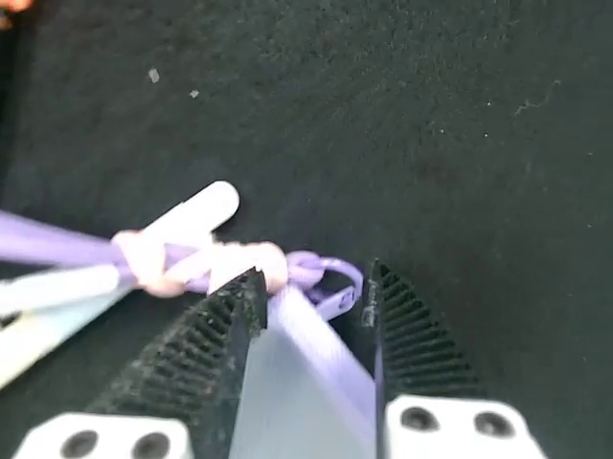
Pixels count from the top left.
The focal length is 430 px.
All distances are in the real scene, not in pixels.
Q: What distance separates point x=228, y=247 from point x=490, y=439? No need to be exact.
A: 93 mm
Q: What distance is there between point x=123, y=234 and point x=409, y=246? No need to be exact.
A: 97 mm
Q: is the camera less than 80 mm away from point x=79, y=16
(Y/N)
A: N
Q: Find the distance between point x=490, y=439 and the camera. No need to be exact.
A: 74 mm
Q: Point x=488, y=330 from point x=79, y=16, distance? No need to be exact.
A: 175 mm
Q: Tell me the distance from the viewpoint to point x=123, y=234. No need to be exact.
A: 136 mm
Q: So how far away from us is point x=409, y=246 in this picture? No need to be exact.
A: 156 mm
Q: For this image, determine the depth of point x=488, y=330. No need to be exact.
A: 162 mm
